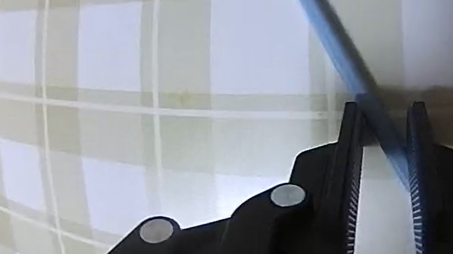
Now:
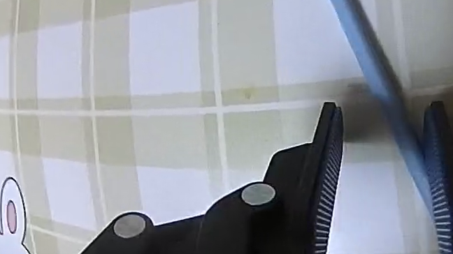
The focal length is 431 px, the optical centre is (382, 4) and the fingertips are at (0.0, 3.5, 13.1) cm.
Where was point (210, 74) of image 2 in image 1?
[149, 75]
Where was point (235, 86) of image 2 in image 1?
[171, 90]
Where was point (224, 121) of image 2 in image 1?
[160, 123]
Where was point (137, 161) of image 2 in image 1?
[82, 151]
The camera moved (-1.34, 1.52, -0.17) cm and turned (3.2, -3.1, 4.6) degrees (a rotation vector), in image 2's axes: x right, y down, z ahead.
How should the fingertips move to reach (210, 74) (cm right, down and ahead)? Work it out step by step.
Match in image 1: (149, 75)
Lens distortion: too large to triangulate
Depth: about 14.4 cm
Right of the camera: about -6.1 cm
Down from the camera: about 2.5 cm
From the fingertips = (right, down, depth) - fingertips = (-6.1, 2.5, 14.4) - (0.0, 3.5, 13.1) = (-6.1, -1.0, 1.3) cm
Would the fingertips close on that exact spot? no
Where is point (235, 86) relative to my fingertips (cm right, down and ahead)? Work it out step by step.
Match in image 1: (171, 90)
Lens distortion: too large to triangulate
Depth: about 14.1 cm
Right of the camera: about -5.1 cm
Down from the camera: about 2.9 cm
From the fingertips = (right, down, depth) - fingertips = (-5.1, 2.9, 14.1) - (0.0, 3.5, 13.1) = (-5.1, -0.6, 1.0) cm
Would the fingertips close on that exact spot? no
